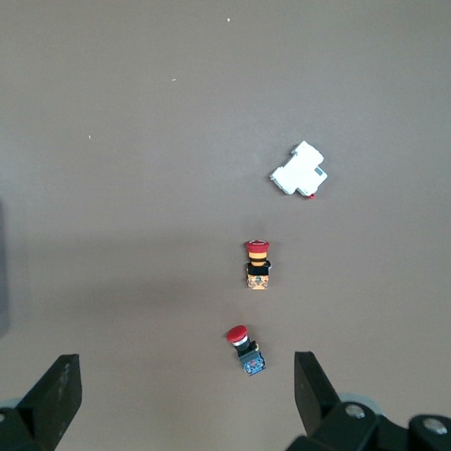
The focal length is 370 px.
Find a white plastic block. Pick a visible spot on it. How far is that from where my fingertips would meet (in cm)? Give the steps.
Where the fingertips would meet: at (187, 359), depth ≈ 16.4 cm
White plastic block: at (302, 174), depth ≈ 57.1 cm
Ahead = object depth - fingertip depth = 57.1 - 16.4 = 40.7 cm
Right of the fingertips ≈ 15.3 cm
Down from the fingertips ≈ -14.3 cm
Total distance = sqrt(ahead^2 + right^2 + down^2) = sqrt(40.7^2 + 15.3^2 + (-14.3)^2) = 45.8 cm
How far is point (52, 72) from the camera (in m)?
0.59
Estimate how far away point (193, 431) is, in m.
0.66
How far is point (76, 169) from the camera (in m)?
0.61
